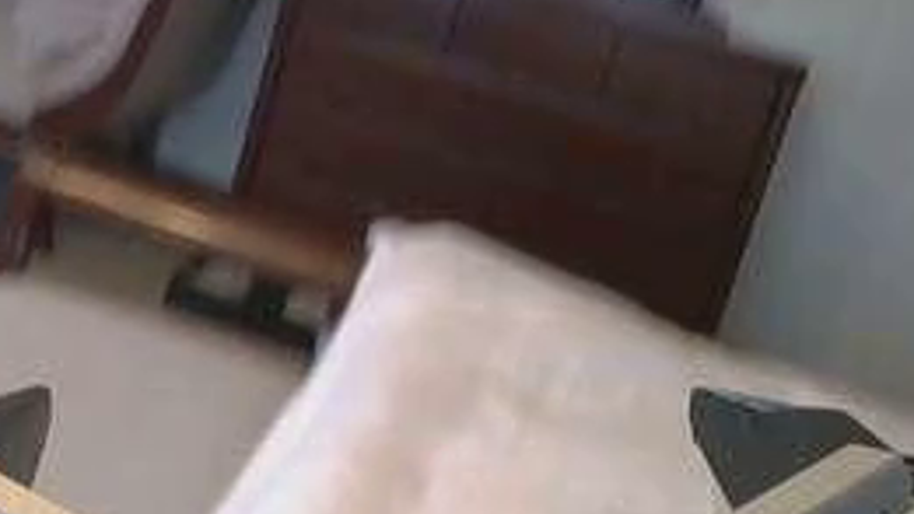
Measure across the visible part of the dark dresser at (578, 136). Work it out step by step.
Physical size ≈ 113.2 cm
Endpoints: (274, 52), (764, 188)
Size in pixels = √((764 − 274)² + (188 − 52)²) = 509 px
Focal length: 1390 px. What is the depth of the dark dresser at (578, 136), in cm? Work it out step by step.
Distance = focal length × physical size ÷ size in pixels = 1390 × 113.2 ÷ 509 = 309.1 cm
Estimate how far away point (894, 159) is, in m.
3.386
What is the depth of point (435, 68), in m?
3.146
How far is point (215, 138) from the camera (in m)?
3.719
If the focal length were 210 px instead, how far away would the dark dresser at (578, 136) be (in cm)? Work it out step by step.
Distance = focal length × physical size ÷ size in pixels = 210 × 113.2 ÷ 509 = 46.7 cm
